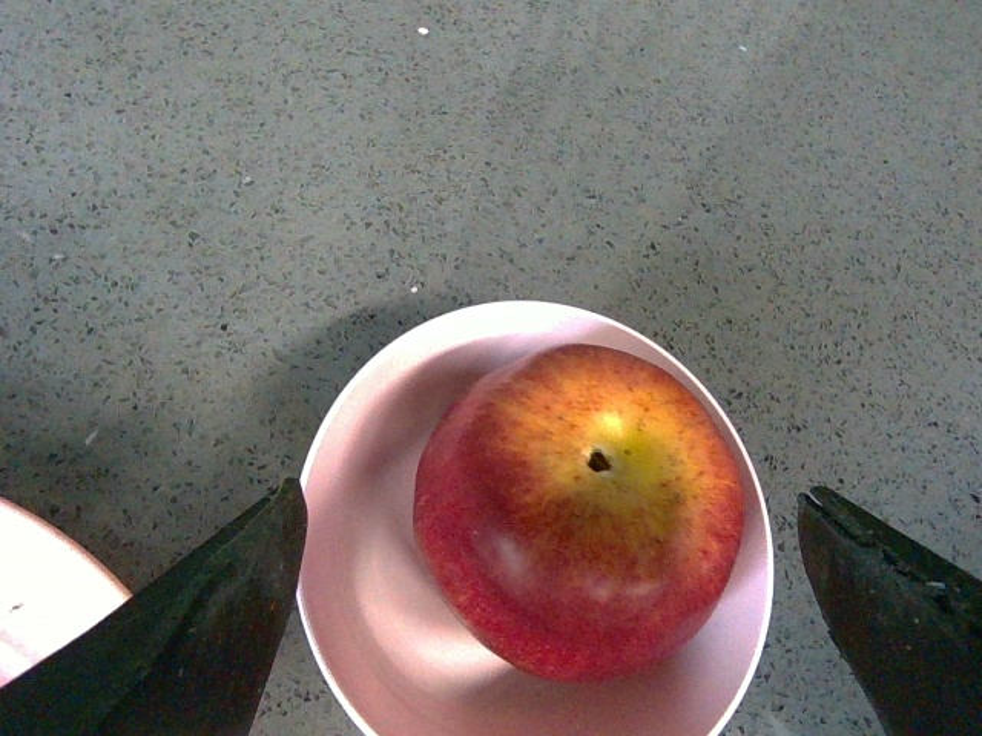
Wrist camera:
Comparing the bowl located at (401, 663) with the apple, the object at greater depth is the bowl.
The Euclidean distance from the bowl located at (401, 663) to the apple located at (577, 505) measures 73 millimeters.
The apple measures 71 millimeters across.
